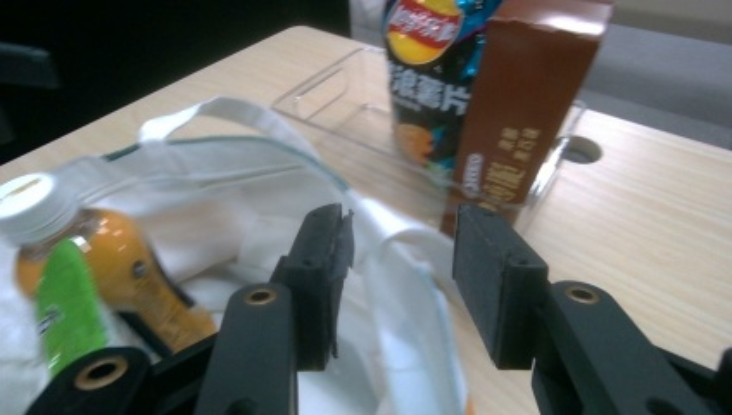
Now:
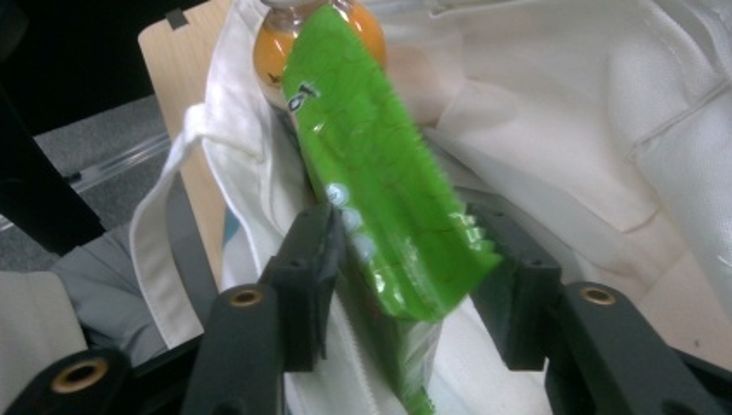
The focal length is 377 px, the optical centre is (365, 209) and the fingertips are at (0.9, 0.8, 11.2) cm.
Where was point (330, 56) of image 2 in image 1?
[69, 283]
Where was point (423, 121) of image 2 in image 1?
[225, 260]
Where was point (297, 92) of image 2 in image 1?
[47, 315]
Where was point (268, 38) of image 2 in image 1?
[24, 266]
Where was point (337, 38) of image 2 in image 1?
[73, 269]
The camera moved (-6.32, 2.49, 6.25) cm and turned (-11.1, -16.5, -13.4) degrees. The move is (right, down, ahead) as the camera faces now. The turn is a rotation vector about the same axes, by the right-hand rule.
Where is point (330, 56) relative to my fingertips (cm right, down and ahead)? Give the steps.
Same point in image 1: (69, 283)
Lens distortion: small
With the camera's turn undone = (69, 283) rotated by (11.1, 16.5, 13.4) degrees = (216, 156)
Disparity in x = 216 − 330 = -114 px
Pixels from centre = 216 − 365 = -149 px
Depth = (focal length × move right − pixels from centre × move ahead) / disparity = (377 × (-6.32) − (-149) × 6.25) / (-114) = (-2382.64 − (-931.25)) / (-114) = -1451.39 / (-114) = 12.7 cm
Right of the camera = (x − centre x) × depth / focal length = (330 − 365) × 12.7 / 377 = -1.2 cm
Down from the camera = (y − centre y) × depth / focal length = (56 − 209) × 12.7 / 377 = -5.2 cm
Offset = (right, down, depth) − fingertips = (-1.2, -5.2, 12.7) − (0.9, 0.8, 11.2) = (-2.1, -6.0, 1.5) cm
Would closing now pinch that exact spot? no
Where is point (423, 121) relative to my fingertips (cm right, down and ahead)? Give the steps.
Same point in image 1: (225, 260)
Lens distortion: small
With the camera's turn undone = (225, 260) rotated by (11.1, 16.5, 13.4) degrees = (340, 166)
Disparity in x = 340 − 423 = -83 px
Pixels from centre = 340 − 365 = -25 px
Depth = (focal length × move right − pixels from centre × move ahead) / disparity = (377 × (-6.32) − (-25) × 6.25) / (-83) = (-2382.64 − (-156.25)) / (-83) = -2226.39 / (-83) = 26.8 cm
Right of the camera = (x − centre x) × depth / focal length = (423 − 365) × 26.8 / 377 = 4.1 cm
Down from the camera = (y − centre y) × depth / focal length = (121 − 209) × 26.8 / 377 = -6.3 cm
Offset = (right, down, depth) − fingertips = (4.1, -6.3, 26.8) − (0.9, 0.8, 11.2) = (3.2, -7.1, 15.6) cm
Would closing now pinch that exact spot? no
